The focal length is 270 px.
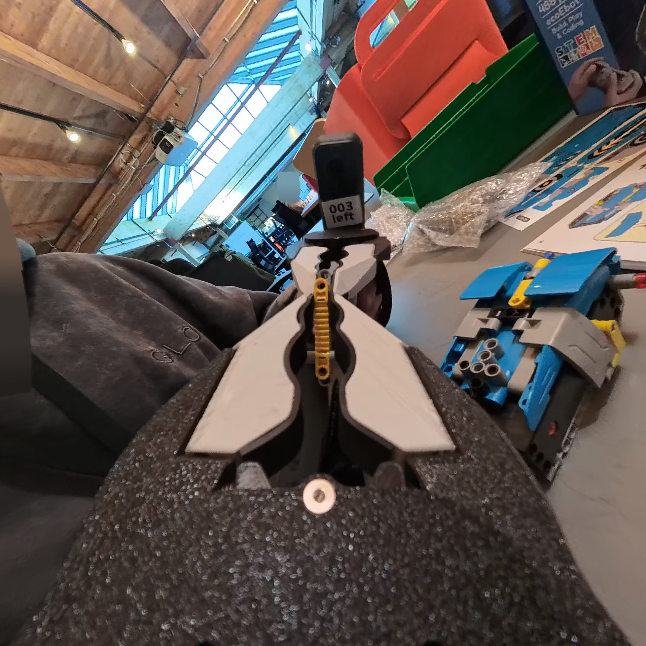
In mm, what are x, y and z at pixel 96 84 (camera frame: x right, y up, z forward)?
(-2566, 2699, 3064)

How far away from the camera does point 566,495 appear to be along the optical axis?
0.125 meters

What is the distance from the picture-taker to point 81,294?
11.09 inches

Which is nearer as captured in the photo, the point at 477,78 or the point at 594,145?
the point at 594,145

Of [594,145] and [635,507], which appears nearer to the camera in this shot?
[635,507]

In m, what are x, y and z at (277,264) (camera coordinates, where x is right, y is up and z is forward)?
(-0.831, 1.070, 4.938)

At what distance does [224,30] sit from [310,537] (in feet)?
17.870

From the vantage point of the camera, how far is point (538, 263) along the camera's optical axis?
0.547 ft

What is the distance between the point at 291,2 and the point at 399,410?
7043 mm

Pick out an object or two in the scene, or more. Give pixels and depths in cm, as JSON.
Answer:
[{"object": "green bin", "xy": [472, 146], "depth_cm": 38.9}, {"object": "yellow toothed strip", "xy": [321, 335], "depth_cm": 14.2}, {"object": "orange case", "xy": [412, 80], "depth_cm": 52.3}]

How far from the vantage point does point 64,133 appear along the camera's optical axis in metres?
3.293

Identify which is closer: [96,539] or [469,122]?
[96,539]

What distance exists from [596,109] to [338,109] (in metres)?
0.477

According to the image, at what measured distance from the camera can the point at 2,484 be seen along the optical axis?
0.179 m

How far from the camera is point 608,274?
5.72 inches

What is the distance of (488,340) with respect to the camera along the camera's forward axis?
15.2cm

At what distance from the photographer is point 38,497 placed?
0.183m

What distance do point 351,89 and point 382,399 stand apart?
683 mm
